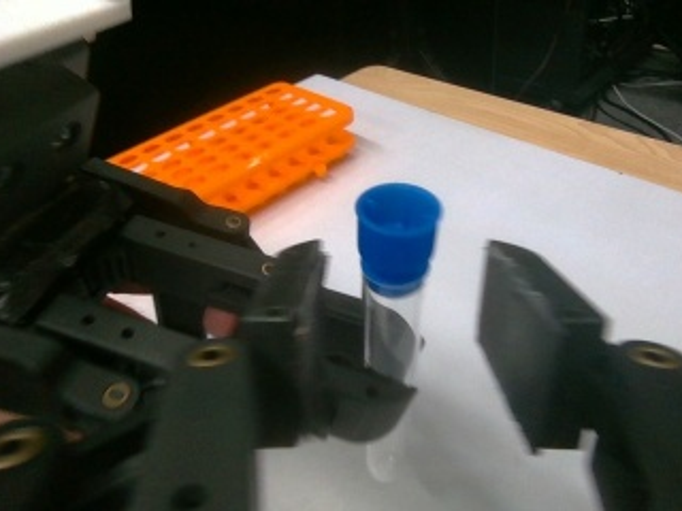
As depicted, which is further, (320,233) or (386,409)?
(320,233)

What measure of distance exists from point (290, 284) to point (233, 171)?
0.988 feet

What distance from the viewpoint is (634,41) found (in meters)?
1.645

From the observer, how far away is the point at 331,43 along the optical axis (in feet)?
4.449

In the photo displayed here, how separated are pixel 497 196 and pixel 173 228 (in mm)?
283

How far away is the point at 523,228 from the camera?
0.329m

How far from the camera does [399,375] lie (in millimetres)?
132

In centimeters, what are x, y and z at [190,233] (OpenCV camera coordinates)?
(-4.5, -0.7, 14.2)

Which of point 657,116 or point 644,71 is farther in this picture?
point 644,71

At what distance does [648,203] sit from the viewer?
0.325 meters

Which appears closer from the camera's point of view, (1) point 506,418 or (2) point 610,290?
(1) point 506,418

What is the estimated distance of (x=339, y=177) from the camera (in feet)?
1.379

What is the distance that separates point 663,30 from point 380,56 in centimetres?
107.0

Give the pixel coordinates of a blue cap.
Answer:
(397,235)

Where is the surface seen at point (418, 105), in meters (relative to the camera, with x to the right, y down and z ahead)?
(0.092, -0.176, 0.540)

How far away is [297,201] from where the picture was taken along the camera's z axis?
1.323 ft

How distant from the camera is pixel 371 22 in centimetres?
145.3

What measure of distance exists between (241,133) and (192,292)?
1.005 ft
